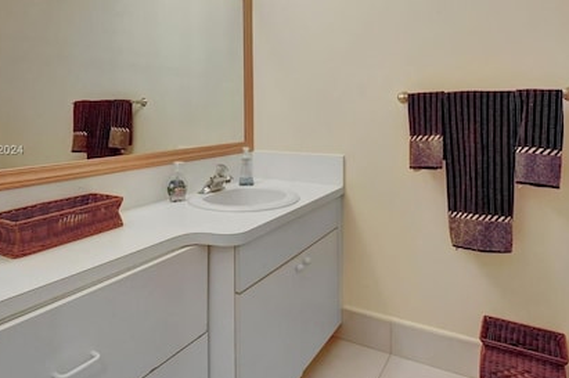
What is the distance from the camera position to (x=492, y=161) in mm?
1380

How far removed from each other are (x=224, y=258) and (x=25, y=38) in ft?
2.77

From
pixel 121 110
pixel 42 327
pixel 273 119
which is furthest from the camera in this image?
pixel 273 119

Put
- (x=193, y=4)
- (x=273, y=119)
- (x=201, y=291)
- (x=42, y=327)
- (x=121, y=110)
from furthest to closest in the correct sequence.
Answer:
(x=273, y=119) → (x=193, y=4) → (x=121, y=110) → (x=201, y=291) → (x=42, y=327)

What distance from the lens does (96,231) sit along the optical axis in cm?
108

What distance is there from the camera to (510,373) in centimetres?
141

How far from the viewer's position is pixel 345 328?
1.88 metres

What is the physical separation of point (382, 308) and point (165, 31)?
152 centimetres

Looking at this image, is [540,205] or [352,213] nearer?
[540,205]

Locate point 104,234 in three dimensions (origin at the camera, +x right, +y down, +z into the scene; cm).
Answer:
(-50, 12, 108)

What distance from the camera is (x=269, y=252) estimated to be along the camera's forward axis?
1251mm

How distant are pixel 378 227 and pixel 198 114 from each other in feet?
3.12

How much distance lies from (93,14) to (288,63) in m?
0.88

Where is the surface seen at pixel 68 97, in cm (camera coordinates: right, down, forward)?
(-68, -29, 118)

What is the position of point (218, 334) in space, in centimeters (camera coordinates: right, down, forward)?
(-19, 41, 115)

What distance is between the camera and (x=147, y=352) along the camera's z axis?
97 cm

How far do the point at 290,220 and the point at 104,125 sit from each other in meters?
0.72

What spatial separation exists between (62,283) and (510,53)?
1.57 m

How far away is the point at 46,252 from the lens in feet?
3.12

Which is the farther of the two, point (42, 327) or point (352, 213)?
point (352, 213)

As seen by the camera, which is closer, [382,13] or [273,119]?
[382,13]

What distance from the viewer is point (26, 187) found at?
1.11 metres

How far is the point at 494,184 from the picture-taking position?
138cm
